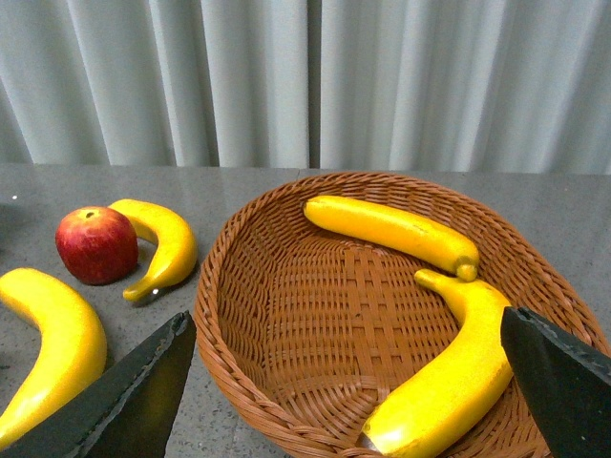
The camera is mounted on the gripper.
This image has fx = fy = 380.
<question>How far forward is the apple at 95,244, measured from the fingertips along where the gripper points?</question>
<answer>8.4 inches</answer>
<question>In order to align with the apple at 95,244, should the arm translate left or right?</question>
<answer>left</answer>
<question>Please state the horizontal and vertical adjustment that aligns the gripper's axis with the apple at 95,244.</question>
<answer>left by 7.8 inches; down by 4.3 inches</answer>
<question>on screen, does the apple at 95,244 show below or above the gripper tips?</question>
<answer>above</answer>
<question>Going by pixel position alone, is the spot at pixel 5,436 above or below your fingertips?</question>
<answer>below</answer>
